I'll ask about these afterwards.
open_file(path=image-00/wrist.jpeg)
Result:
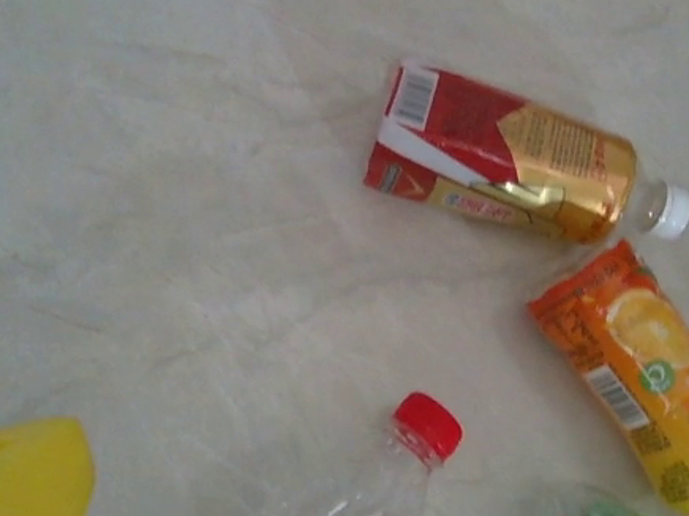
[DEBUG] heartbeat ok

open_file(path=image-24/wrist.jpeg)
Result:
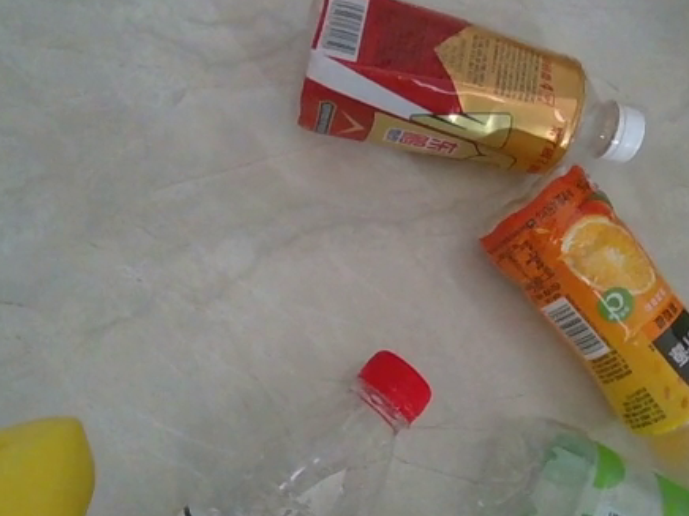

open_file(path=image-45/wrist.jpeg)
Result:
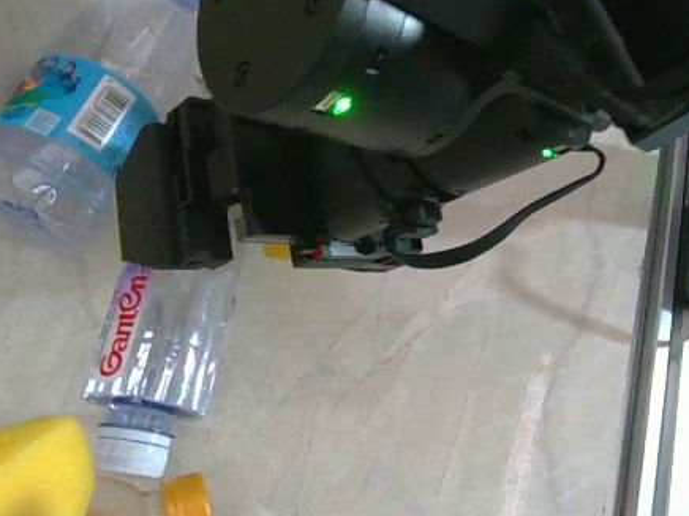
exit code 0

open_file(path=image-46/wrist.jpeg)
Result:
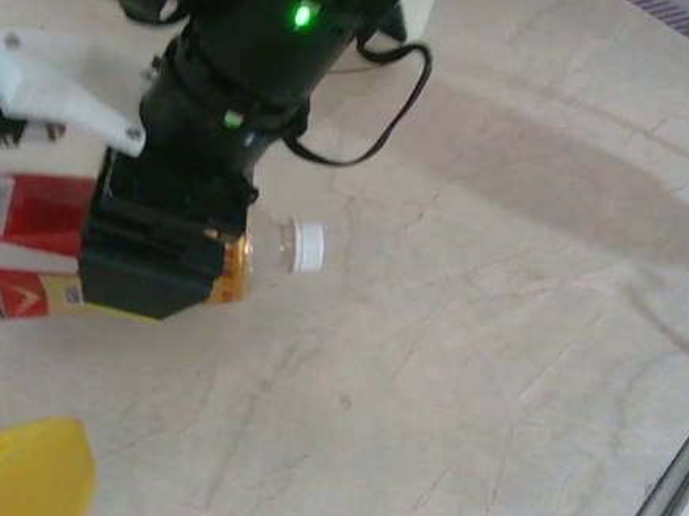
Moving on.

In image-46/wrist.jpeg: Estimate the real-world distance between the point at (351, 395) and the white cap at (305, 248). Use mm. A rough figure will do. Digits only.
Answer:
94
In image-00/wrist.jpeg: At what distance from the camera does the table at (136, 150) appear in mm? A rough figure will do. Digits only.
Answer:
352
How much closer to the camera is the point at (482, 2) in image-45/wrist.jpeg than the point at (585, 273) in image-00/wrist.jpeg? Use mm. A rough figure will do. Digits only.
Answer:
162
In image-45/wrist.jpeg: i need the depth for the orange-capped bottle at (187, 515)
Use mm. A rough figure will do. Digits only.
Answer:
270
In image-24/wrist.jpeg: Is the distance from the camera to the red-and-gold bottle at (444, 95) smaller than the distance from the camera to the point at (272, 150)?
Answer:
yes
